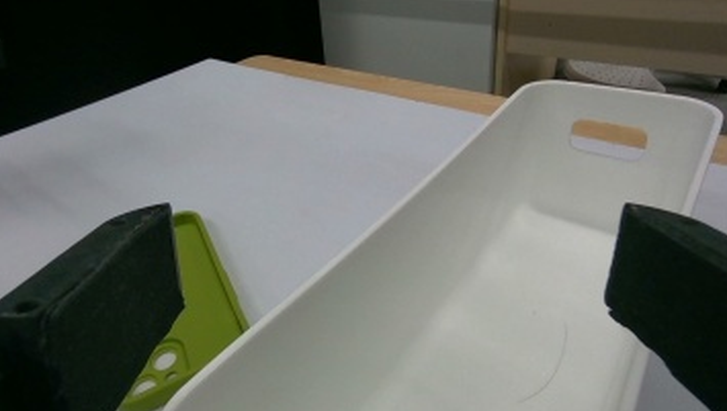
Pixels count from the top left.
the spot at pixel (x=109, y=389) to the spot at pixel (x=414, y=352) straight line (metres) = 0.18
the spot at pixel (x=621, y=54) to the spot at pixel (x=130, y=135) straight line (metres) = 1.33
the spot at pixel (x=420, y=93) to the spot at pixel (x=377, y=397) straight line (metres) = 0.43
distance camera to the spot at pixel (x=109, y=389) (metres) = 0.07
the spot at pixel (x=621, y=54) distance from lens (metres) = 1.28
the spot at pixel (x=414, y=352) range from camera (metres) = 0.23
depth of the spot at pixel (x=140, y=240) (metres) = 0.08
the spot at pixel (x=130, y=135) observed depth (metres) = 0.50
